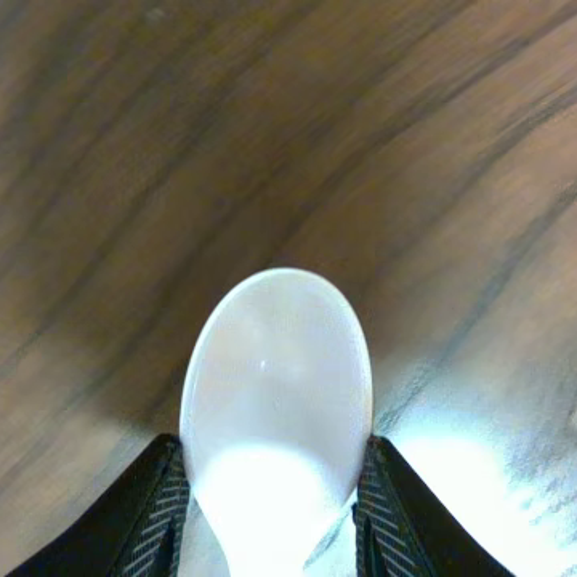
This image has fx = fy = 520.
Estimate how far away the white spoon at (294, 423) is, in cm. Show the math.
Actual size ≈ 3.5 cm
Endpoints: (180, 423), (369, 423)
Size in the image = 369 − 180 = 189 px
Distance = focal length × actual size ÷ size in the image = 520 × 3.5 ÷ 189 = 9.6 cm
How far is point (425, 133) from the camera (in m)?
0.086
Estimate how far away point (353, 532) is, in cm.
10.4
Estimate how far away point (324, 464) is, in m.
0.095
